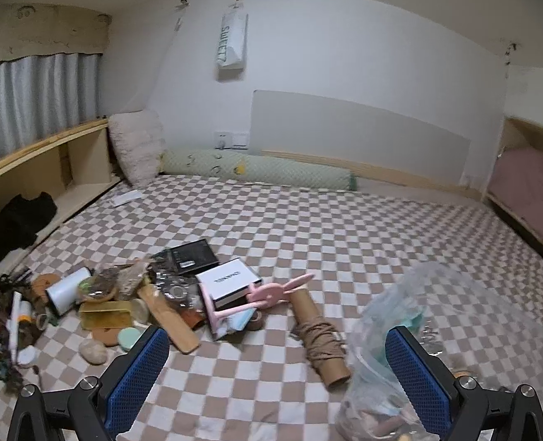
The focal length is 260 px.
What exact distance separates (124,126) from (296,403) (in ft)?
3.593

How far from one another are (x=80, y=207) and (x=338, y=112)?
3.841ft

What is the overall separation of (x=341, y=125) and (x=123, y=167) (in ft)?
3.264

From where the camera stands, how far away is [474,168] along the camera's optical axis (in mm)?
1124

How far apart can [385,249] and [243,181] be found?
26.10 inches

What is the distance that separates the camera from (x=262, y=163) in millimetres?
1142

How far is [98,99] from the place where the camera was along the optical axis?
1.086 metres

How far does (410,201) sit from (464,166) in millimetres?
498

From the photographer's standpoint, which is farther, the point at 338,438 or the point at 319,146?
the point at 319,146

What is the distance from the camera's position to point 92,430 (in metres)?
0.038

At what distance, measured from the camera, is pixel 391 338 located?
0.100 meters

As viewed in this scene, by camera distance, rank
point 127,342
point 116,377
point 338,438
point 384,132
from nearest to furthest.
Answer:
point 116,377 → point 338,438 → point 127,342 → point 384,132

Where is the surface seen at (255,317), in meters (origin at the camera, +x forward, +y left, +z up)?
(0.454, 0.031, -0.180)

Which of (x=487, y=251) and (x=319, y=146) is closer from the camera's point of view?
(x=487, y=251)

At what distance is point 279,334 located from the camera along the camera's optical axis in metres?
0.447

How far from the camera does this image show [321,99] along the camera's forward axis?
1.082 m

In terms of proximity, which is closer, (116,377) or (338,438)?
(116,377)

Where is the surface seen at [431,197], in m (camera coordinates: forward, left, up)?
(1.128, -0.814, 0.143)

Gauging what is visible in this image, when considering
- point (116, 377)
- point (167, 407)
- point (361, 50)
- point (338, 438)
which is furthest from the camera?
point (361, 50)

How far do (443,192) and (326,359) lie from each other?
124.8 centimetres

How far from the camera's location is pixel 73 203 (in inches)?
30.87

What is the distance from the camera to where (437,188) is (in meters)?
1.198

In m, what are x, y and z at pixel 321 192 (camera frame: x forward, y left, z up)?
(1.094, -0.216, 0.125)
